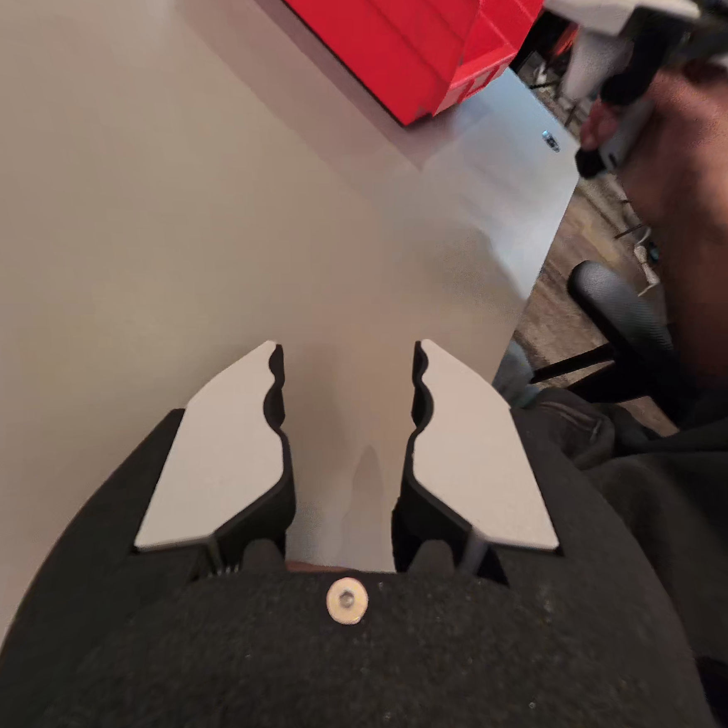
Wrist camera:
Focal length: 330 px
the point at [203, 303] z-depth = 17.9 centimeters.
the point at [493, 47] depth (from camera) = 39.8 centimeters.
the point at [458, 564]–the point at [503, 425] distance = 3.5 centimeters.
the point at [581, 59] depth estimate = 25.3 centimeters.
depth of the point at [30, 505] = 12.2 centimeters.
